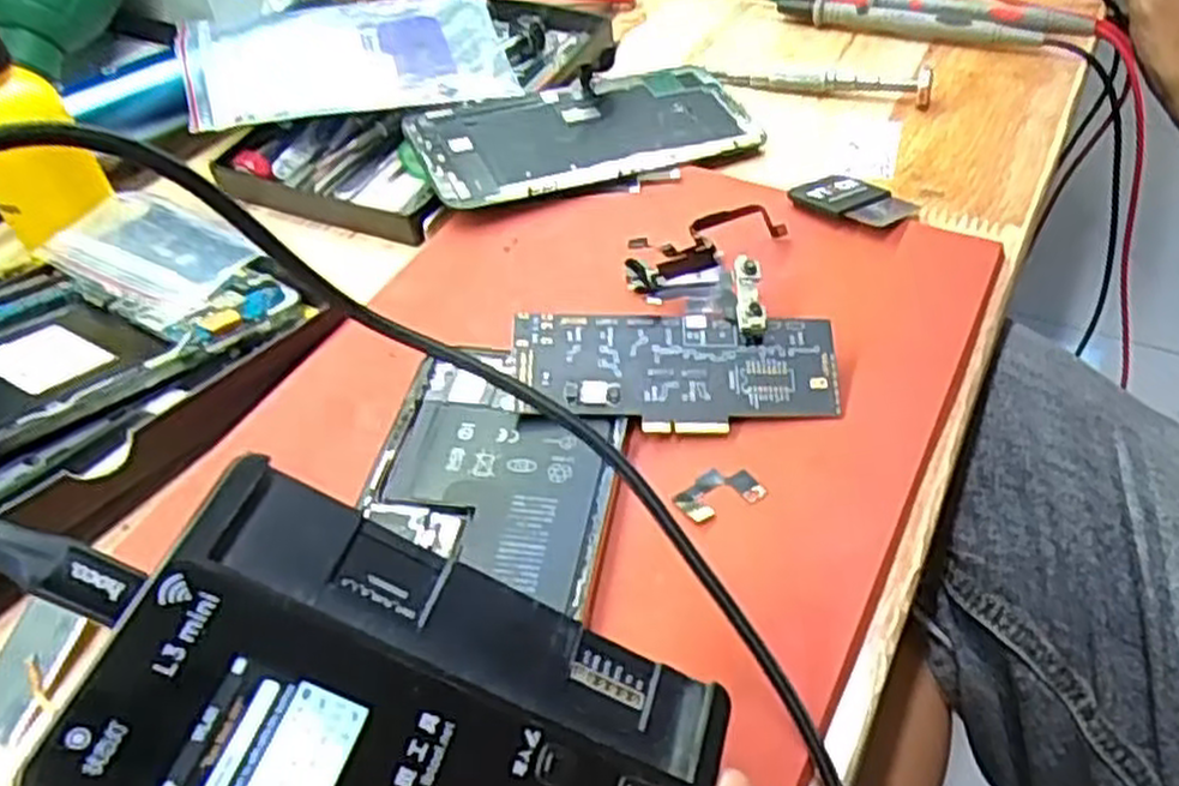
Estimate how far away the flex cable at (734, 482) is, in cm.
26.9
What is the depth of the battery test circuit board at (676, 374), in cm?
28.9
